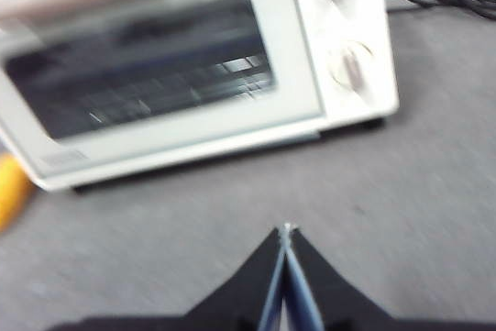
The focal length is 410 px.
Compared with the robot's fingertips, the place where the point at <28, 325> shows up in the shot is lower.
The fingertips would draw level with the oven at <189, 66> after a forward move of 23.8 cm.
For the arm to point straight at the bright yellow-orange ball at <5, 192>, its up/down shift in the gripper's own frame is 11.5 cm down.
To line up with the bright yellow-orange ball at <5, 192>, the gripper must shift left.
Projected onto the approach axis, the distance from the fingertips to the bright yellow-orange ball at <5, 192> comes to 27.0 cm.
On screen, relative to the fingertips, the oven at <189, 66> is higher.
